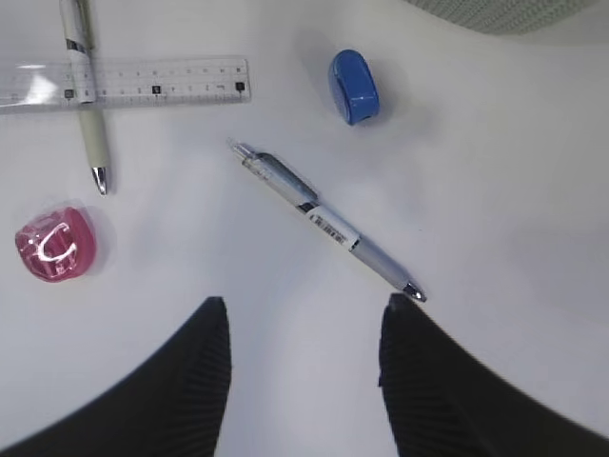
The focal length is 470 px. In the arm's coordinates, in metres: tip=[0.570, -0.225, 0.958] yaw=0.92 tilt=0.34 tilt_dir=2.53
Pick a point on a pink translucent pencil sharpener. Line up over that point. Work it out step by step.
Pink translucent pencil sharpener: at (55, 245)
Where the gripper would land: (300, 227)
Gap right in the image ≈ -0.141 m
Gap up in the image ≈ -0.007 m
Image right, in the arm's axes = (cos(yaw), sin(yaw)) = (cos(0.92), sin(0.92)) = (0.606, 0.796)
Image up, in the arm's axes = (-sin(yaw), cos(yaw)) = (-0.796, 0.606)
Move = gap right × image right + gap up × image up = -0.141 × (0.606, 0.796) + (-0.007) × (-0.796, 0.606) = (-0.080, -0.116) m
New position = tip + move = (0.570, -0.225) + (-0.080, -0.116) = (0.490, -0.341) m
Distance to move = √((-0.080)² + (-0.116)²) = 0.141 m
Already lined up (within 0.02 m)? 0.141 ≥ 0.02, so no
